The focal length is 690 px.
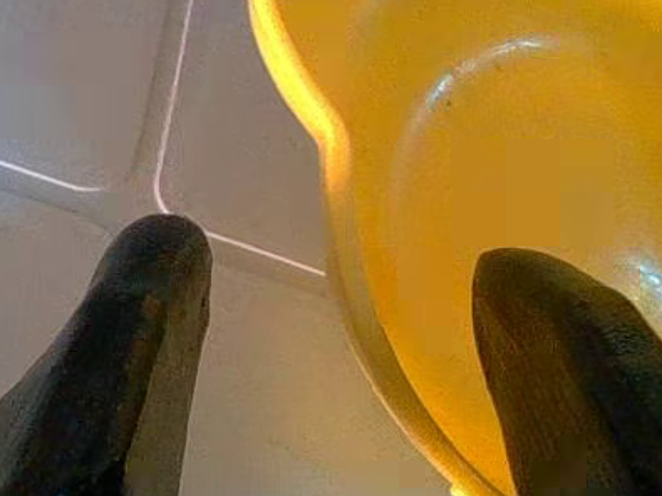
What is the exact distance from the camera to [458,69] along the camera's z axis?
150 mm

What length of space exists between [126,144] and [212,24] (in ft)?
0.131

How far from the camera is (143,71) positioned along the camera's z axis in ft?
0.479

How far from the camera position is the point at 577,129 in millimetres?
156

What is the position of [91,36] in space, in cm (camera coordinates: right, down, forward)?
(-5.3, -4.7, 14.5)

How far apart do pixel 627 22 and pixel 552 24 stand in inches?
0.67

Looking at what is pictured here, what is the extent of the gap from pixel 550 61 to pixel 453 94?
2.6cm

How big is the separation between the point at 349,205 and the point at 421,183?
2.05 inches

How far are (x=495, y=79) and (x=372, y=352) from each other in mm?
85

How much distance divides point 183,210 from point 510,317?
0.234 feet

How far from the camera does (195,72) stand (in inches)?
5.91

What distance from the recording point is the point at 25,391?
2.57 inches

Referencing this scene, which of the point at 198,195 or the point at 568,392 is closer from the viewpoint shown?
the point at 568,392

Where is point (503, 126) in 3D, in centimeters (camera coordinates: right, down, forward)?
(3.8, -2.7, 15.2)

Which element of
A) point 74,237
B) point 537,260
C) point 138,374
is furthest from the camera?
point 74,237

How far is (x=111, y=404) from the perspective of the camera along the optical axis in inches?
2.46

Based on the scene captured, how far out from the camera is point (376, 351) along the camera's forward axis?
0.307 feet

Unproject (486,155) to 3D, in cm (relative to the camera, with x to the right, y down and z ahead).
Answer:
(3.4, -2.0, 15.0)

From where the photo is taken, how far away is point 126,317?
0.073m

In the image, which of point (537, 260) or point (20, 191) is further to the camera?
point (20, 191)

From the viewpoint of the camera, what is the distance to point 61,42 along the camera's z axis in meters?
0.142

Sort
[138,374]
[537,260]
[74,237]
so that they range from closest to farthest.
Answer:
[138,374], [537,260], [74,237]

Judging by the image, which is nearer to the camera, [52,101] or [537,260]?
[537,260]
